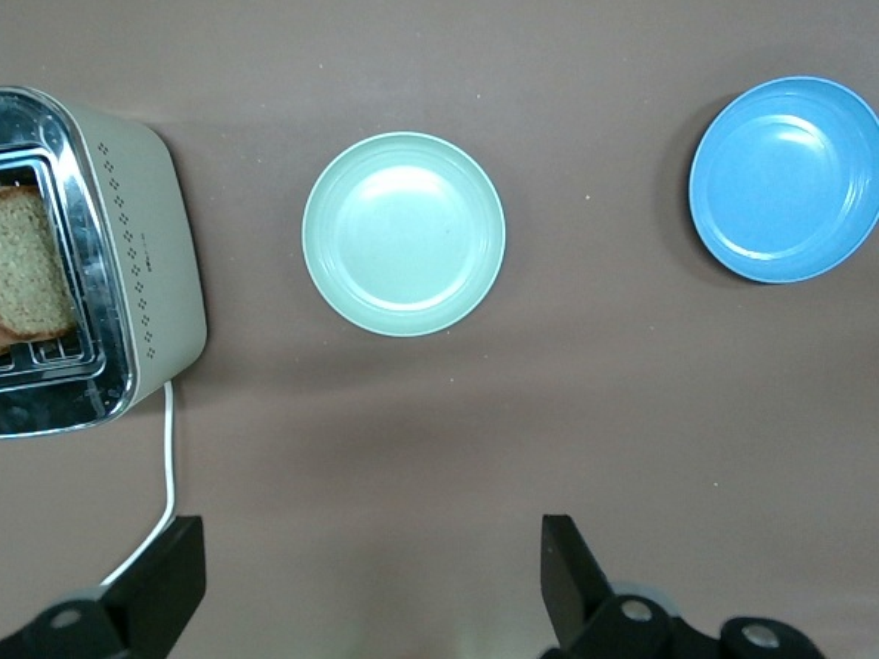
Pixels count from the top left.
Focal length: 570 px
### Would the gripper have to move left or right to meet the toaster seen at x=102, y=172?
Going by the photo, left.

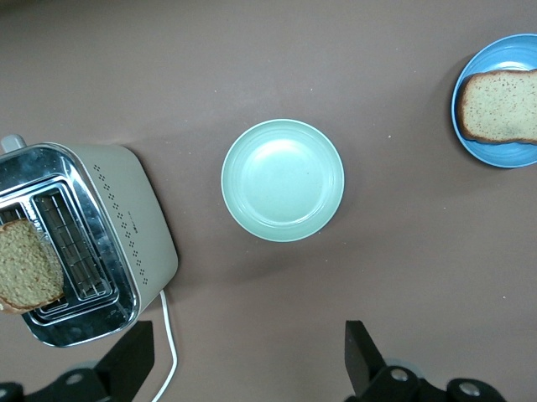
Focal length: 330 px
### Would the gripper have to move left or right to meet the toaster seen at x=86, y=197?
Going by the photo, left.

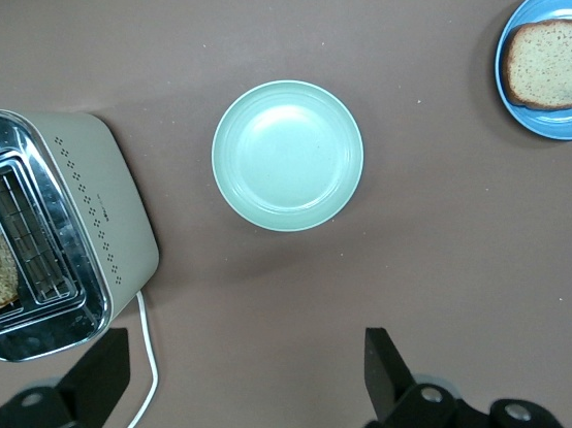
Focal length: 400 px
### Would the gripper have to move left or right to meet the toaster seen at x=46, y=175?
Going by the photo, left.

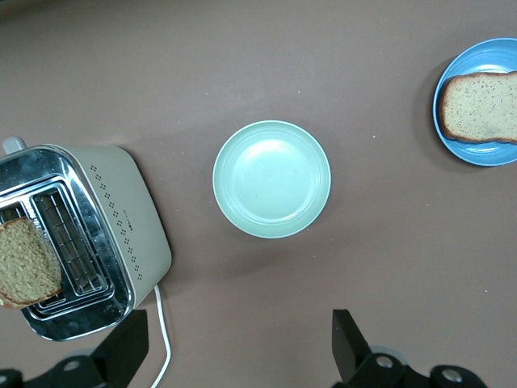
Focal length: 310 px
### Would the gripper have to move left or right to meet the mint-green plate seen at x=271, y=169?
Going by the photo, right.

